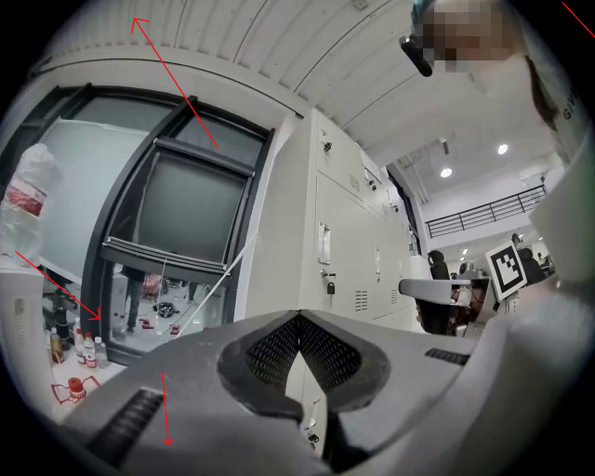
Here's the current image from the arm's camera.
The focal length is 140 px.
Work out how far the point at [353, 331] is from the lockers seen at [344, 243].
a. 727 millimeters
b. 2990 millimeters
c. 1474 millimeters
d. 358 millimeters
d. 358 millimeters
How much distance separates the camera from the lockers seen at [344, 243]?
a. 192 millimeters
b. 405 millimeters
b. 405 millimeters
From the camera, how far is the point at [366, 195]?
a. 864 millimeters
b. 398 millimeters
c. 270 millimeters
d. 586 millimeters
d. 586 millimeters
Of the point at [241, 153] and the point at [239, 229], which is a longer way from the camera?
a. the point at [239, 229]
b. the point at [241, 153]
b. the point at [241, 153]
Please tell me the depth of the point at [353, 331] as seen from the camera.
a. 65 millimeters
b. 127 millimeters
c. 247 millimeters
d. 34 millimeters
a. 65 millimeters
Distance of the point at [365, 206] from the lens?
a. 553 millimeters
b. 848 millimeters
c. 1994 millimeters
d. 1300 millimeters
a. 553 millimeters
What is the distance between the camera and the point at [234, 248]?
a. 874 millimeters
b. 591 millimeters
a. 874 millimeters
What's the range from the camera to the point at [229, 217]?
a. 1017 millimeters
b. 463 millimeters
a. 1017 millimeters
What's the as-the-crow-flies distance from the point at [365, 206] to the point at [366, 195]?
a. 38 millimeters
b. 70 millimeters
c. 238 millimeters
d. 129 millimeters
b. 70 millimeters
